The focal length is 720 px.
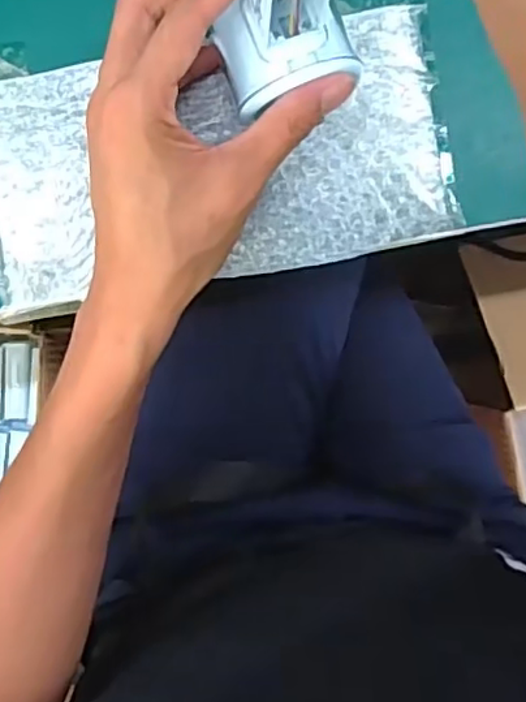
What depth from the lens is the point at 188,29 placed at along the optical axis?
0.897 feet

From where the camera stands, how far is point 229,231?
0.302m

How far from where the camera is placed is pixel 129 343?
1.026 feet

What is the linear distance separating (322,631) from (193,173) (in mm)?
221

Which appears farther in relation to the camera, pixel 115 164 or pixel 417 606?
pixel 417 606

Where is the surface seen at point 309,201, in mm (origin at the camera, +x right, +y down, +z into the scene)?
(22, -74, 355)

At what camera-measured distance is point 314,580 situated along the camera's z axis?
415 mm

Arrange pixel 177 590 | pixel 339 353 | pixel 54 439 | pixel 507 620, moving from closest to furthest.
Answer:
pixel 54 439 → pixel 507 620 → pixel 177 590 → pixel 339 353

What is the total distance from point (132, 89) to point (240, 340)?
230mm

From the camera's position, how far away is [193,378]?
1.552ft

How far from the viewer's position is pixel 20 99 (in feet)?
1.128

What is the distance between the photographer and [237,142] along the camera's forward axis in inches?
11.63

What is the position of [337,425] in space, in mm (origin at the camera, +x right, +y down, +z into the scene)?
(49, 48, 525)

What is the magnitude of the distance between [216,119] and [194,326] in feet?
0.506

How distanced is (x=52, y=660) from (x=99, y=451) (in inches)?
4.34

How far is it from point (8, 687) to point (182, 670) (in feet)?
0.269

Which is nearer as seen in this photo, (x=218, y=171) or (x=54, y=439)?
(x=218, y=171)

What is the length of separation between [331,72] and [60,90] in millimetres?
142

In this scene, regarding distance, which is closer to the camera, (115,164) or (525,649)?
(115,164)

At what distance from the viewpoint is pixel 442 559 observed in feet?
1.420

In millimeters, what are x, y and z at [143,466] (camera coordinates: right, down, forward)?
(-77, 71, 469)

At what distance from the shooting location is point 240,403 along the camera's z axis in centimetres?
48.8

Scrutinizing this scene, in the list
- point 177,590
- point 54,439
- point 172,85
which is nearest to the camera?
point 172,85
